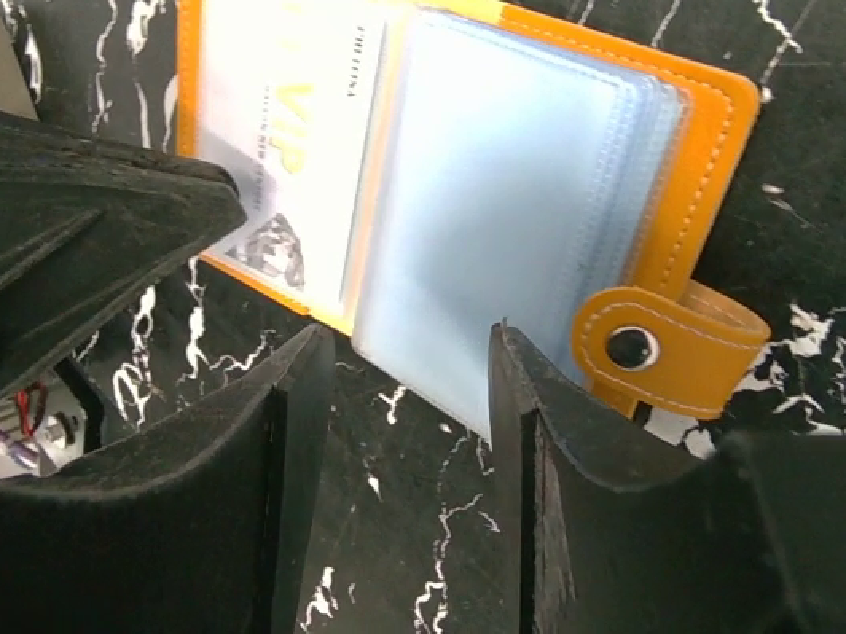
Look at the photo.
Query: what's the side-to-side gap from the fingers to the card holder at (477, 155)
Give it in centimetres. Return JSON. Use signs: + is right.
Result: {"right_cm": 1.6}
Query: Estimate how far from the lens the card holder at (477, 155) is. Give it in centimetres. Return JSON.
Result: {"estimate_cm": 15.4}
